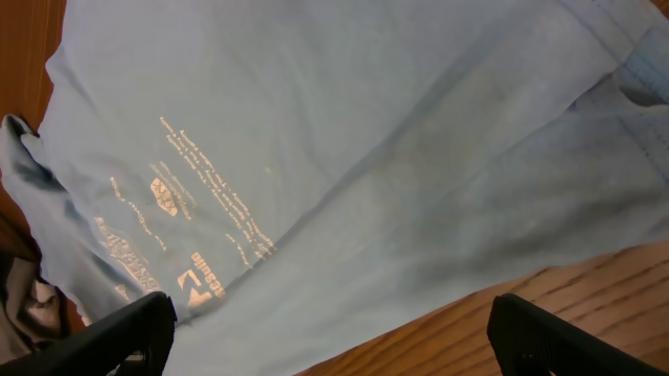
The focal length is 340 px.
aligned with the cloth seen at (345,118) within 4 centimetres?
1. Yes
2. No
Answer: 1
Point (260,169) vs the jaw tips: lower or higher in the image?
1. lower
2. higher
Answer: 2
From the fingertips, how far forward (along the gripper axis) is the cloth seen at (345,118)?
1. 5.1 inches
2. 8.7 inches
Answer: 1
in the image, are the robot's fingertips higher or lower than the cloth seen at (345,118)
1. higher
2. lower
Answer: 2
